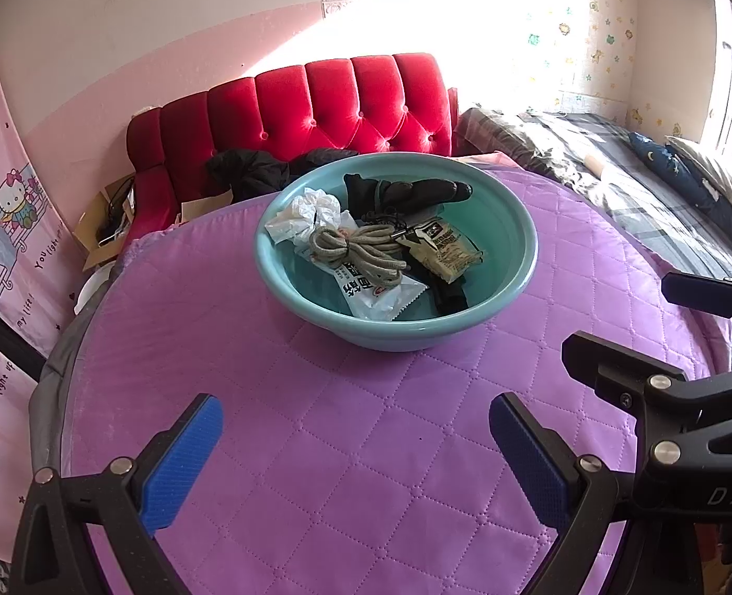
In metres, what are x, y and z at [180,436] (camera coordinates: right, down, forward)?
(-0.056, 0.042, 0.078)

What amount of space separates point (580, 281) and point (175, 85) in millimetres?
1374

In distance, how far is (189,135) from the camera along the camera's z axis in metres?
0.908

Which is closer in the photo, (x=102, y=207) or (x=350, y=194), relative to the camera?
(x=350, y=194)

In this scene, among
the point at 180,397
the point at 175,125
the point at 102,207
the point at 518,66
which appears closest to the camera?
the point at 180,397

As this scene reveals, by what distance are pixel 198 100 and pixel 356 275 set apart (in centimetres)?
107.5

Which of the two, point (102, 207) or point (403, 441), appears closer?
point (403, 441)

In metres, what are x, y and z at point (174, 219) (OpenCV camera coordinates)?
(-0.662, -0.274, 0.952)

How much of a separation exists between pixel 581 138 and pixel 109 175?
2.143 meters

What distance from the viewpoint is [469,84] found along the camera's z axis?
1.186m

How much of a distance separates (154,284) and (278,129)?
839 millimetres

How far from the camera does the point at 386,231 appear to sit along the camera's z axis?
314 mm

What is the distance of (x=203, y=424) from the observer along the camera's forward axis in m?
0.093

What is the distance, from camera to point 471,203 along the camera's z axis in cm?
35.3

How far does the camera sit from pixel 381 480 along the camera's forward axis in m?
0.232

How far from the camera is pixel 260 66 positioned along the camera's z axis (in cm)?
93.5

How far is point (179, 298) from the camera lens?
366 mm

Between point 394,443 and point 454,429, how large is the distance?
53 millimetres

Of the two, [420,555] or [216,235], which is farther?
[216,235]

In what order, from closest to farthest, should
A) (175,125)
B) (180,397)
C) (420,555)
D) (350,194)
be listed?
(420,555) → (180,397) → (350,194) → (175,125)

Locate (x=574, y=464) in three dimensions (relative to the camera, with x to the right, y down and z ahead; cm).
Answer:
(5.7, 4.5, 6.5)

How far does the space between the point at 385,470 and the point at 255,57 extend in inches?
51.67

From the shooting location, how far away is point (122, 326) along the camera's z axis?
33.6 cm
